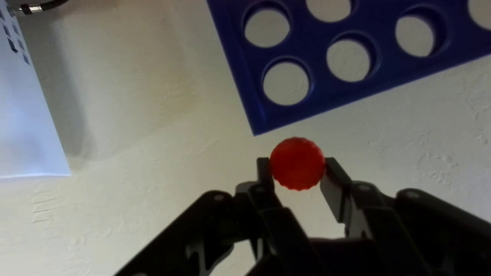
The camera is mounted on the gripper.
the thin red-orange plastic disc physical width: 3.0 cm
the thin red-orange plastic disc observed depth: 15.5 cm
